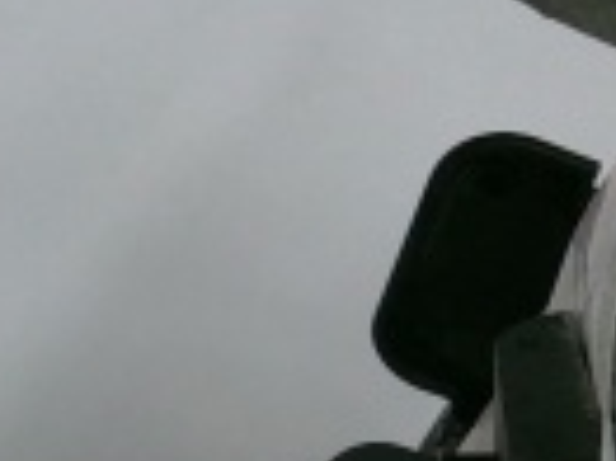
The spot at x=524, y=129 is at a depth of 418 mm.
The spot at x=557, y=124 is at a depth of 422 mm.
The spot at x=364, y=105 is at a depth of 412 mm.
